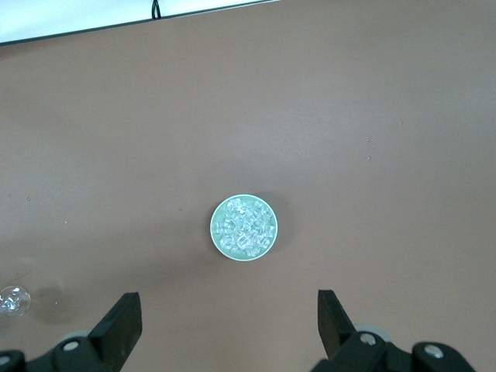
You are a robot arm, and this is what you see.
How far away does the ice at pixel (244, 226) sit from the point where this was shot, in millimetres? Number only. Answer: 608
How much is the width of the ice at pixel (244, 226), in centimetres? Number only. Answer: 11.0
